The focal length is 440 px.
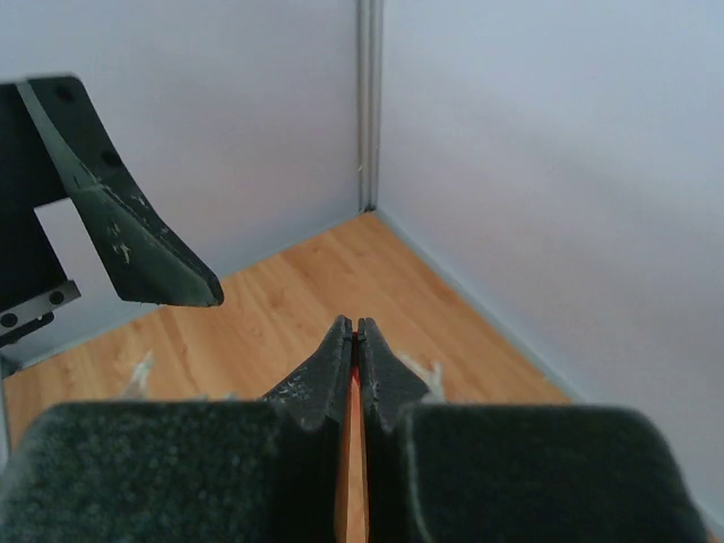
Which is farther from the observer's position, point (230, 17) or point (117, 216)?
point (230, 17)

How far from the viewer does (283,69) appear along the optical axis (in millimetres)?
694

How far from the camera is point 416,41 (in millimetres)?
659

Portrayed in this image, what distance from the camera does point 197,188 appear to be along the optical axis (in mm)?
736

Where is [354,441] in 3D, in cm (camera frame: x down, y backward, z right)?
(3.1, -7.7, -0.1)

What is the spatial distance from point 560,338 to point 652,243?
222 mm

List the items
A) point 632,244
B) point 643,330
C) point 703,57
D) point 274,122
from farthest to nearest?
1. point 274,122
2. point 643,330
3. point 632,244
4. point 703,57

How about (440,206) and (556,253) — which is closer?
(556,253)

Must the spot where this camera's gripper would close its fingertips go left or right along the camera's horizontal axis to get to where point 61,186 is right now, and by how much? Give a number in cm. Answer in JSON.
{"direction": "left", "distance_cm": 12.6}

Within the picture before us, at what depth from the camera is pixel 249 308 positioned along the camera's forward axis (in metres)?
0.779

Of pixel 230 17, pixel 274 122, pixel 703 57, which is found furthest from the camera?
pixel 274 122

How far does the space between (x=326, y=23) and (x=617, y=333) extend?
61.8 cm

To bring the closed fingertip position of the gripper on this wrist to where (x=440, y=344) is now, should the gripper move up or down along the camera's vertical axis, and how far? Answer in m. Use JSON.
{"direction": "down", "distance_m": 0.105}

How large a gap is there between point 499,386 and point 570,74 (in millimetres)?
438

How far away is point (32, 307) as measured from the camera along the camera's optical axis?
0.192 metres

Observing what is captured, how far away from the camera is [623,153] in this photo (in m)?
0.460

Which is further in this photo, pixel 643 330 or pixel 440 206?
pixel 440 206

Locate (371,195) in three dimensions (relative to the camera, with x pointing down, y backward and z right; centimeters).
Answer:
(-16.0, -95.8, 2.8)

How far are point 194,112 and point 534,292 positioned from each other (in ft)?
1.897

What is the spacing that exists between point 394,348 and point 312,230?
348 millimetres

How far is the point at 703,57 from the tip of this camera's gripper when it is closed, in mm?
426

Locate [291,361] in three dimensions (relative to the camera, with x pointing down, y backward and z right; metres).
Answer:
(0.149, -0.705, -0.108)

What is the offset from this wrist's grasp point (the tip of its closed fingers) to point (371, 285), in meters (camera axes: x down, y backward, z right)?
(0.012, -0.662, 0.030)

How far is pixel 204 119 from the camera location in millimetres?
671

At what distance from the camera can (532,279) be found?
25.74 inches

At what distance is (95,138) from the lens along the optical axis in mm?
187

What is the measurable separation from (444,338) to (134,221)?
616 millimetres
